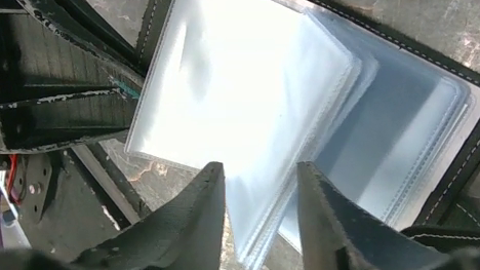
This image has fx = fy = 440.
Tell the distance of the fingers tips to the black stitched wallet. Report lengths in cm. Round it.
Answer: 7 cm
